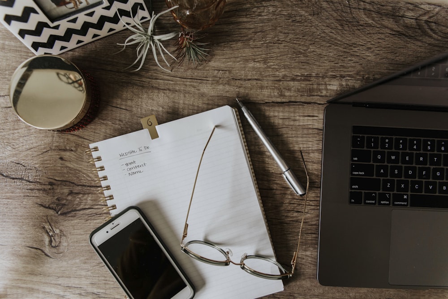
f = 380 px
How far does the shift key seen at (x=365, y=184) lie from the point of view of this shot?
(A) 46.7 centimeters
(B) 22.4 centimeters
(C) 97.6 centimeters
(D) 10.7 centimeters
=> A
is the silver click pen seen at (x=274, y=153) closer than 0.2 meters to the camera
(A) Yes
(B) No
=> B
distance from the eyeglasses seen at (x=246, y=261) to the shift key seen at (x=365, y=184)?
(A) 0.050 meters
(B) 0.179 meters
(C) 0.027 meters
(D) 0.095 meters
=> B
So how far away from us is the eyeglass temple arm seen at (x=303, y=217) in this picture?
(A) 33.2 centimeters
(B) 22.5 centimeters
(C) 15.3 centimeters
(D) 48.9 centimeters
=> D
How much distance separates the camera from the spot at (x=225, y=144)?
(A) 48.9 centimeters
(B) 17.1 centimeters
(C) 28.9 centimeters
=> A
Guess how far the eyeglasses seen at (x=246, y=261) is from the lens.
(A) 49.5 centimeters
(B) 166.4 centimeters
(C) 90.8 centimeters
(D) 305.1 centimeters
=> A
